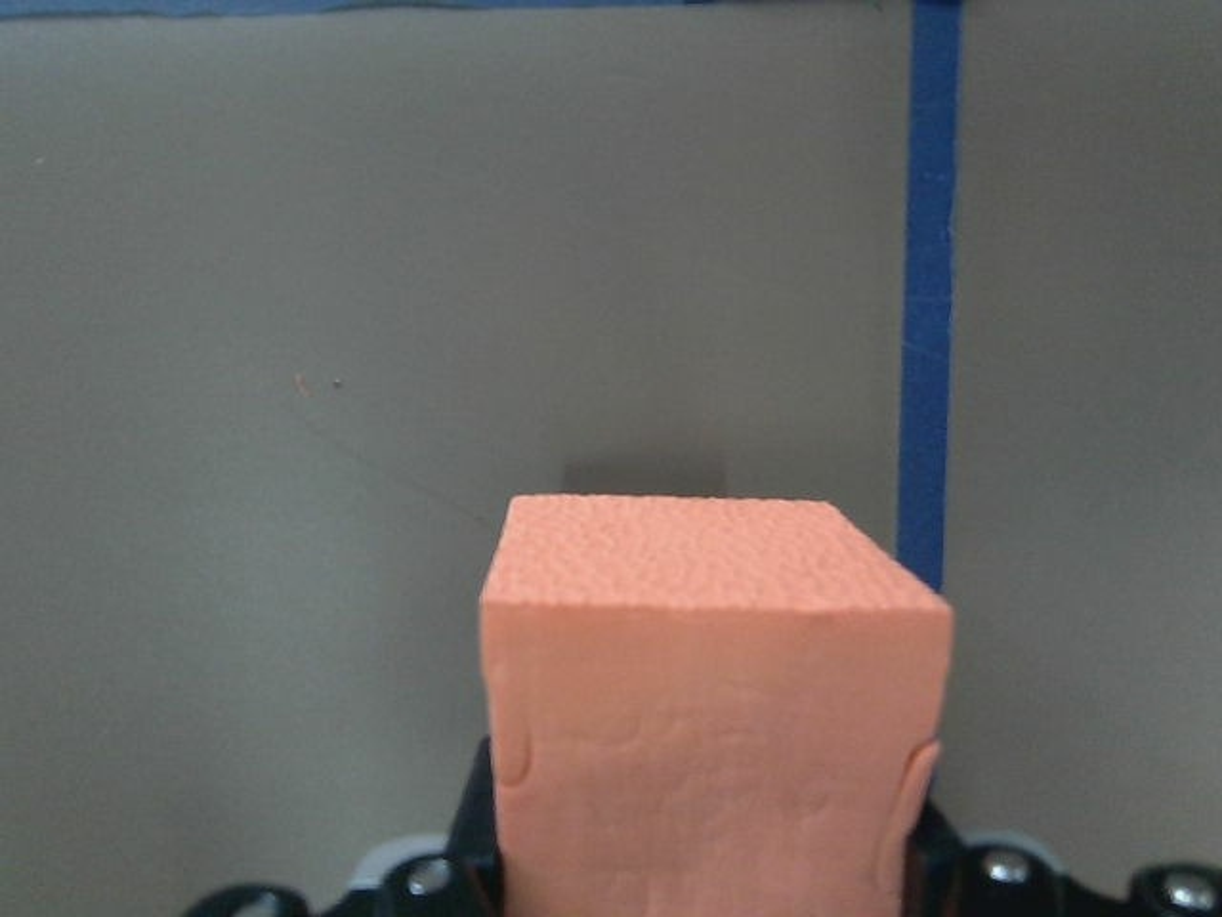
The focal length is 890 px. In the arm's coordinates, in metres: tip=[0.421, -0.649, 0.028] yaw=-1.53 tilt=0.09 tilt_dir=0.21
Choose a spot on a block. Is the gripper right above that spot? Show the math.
Block: at (715, 673)
Going straight down, the gripper lands at: (681, 781)
Gap right in the picture ~ 0.002 m
Gap up in the picture ~ 0.032 m
Picture right, in the arm's axes = (cos(yaw), sin(yaw)) = (cos(-1.53), sin(-1.53)) = (0.041, -0.999)
Picture up, in the arm's axes = (-sin(yaw), cos(yaw)) = (0.999, 0.041)
Move = gap right * picture right + gap up * picture up = 0.002 * (0.041, -0.999) + 0.032 * (0.999, 0.041) = (0.032, -0.001) m
Target = tip + move = (0.421, -0.649) + (0.032, -0.001) = (0.453, -0.650) m
Distance to move = sqrt(0.032**2 + (-0.001)**2) = 0.032 m
Lined up (within 0.02 m)? 0.032 >= 0.02, so no
